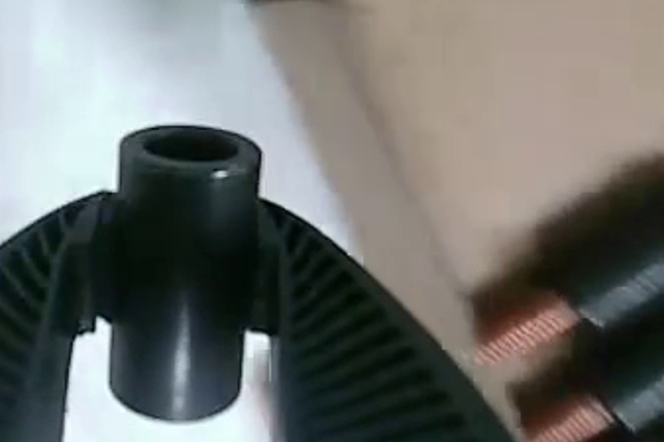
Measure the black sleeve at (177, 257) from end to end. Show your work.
True span ~ 4.4 cm
Opposite edges: (157, 420), (194, 125)
Span in the image = sqrt((194 - 157)**2 + (420 - 125)**2) = 297 px
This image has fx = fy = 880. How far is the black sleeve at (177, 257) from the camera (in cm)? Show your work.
Depth = focal length * true span / span in the image = 880 * 4.4 / 297 = 13.0 cm
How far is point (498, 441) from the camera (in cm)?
8.6
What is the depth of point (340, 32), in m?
0.175
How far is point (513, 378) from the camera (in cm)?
19.8
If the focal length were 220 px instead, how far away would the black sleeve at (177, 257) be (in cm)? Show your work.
Depth = focal length * true span / span in the image = 220 * 4.4 / 297 = 3.3 cm
